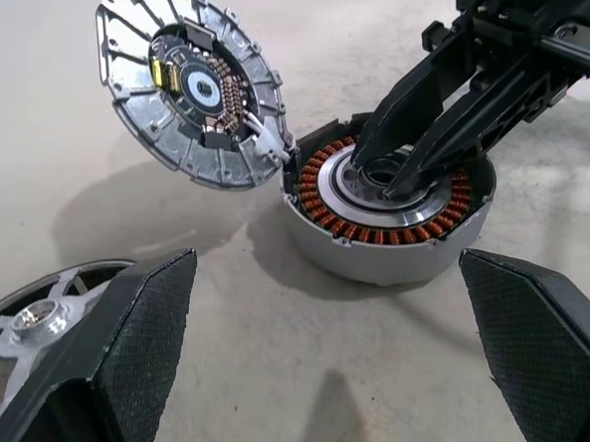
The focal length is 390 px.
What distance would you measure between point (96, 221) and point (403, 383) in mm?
168

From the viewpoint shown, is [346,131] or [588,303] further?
[346,131]

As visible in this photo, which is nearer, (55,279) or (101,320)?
(101,320)

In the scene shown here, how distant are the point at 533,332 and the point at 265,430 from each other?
0.309 feet

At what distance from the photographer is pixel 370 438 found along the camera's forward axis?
0.416ft

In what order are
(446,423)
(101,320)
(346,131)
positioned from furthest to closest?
(346,131) → (446,423) → (101,320)

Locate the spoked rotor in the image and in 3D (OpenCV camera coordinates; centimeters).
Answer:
[36, 311], at (-8.7, 3.1, 13.1)

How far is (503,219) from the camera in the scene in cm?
18.7

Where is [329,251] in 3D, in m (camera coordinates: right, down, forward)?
(0.013, 0.012, 0.153)

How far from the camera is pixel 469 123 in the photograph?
0.478 ft

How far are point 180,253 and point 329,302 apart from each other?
82 millimetres

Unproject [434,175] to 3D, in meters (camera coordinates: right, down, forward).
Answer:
(0.056, -0.019, 0.160)

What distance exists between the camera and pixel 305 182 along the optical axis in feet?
0.570

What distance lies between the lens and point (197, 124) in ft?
0.473

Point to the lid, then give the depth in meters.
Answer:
(191, 81), 0.147 meters

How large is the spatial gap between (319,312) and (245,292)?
0.109 ft

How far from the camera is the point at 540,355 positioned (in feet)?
0.229

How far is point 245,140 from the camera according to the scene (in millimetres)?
158

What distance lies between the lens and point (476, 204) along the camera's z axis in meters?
0.163
